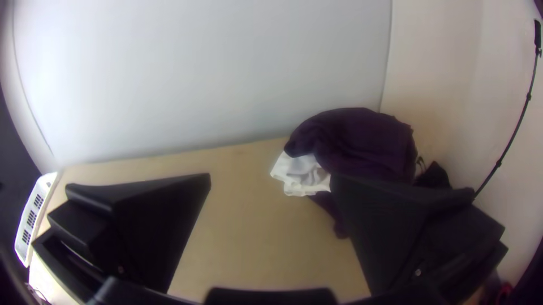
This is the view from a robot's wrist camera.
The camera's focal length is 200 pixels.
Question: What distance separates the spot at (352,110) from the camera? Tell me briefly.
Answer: The spot at (352,110) sits about 361 mm away.

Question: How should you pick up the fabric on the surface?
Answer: Pinch a raised fold and lift slowly

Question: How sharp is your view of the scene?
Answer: Somewhat soft and slightly blurry

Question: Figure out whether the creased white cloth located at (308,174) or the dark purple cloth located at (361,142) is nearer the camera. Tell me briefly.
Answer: It looks like the dark purple cloth is nearer.

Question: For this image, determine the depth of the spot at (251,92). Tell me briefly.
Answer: 614 mm.

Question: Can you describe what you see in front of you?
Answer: My two black gripper fingers are held over a pale tan surface with a plain whitish panel behind it. A crumpled heap of fabric lies towards the right, and a white slotted plastic object is at the left edge. A thin black cord runs down the wall on the right.

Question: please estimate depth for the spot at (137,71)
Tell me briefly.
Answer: Its depth is about 489 mm.

